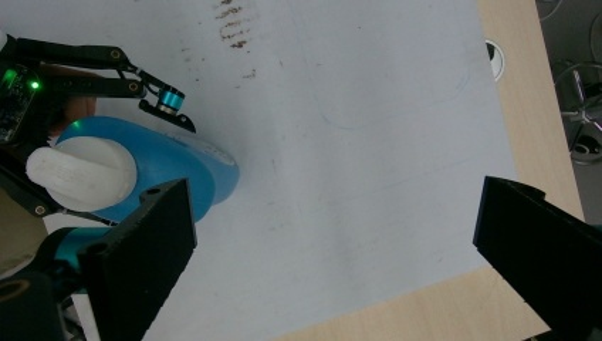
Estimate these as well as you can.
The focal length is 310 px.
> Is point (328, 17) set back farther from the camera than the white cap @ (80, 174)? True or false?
true
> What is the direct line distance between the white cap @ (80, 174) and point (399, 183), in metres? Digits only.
0.291
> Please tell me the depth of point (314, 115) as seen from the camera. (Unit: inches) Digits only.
13.0
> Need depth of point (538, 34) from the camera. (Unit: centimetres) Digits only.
36.9
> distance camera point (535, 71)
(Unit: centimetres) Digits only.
37.1
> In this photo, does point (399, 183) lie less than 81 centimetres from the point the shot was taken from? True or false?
true
